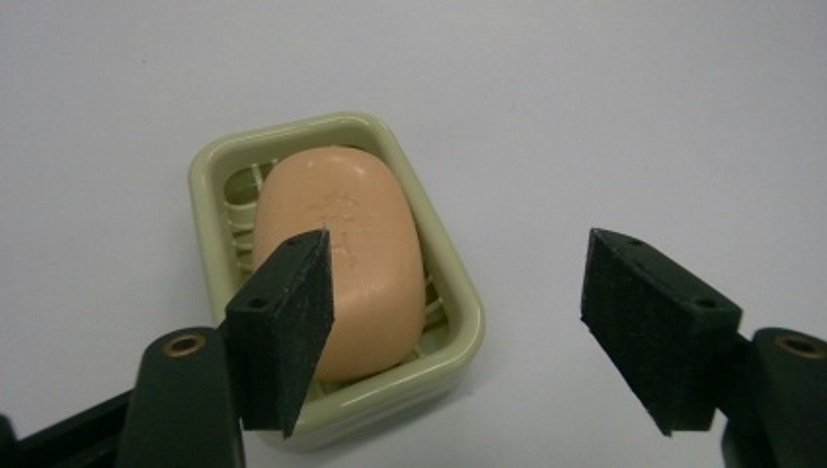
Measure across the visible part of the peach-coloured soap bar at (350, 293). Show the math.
Real span ≈ 8.3 cm
Opposite edges: (303, 153), (376, 371)
Apparent span = √((376 − 303)² + (371 − 153)²) = 230 px
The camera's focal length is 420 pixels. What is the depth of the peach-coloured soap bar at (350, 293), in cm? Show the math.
Depth = focal length × real span ÷ apparent span = 420 × 8.3 ÷ 230 = 15.2 cm
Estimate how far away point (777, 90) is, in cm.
28.2
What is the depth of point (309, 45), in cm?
25.9
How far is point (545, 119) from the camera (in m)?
0.24
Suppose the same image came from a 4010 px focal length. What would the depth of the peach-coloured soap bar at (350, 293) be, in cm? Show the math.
Depth = focal length × real span ÷ apparent span = 4010 × 8.3 ÷ 230 = 144.7 cm
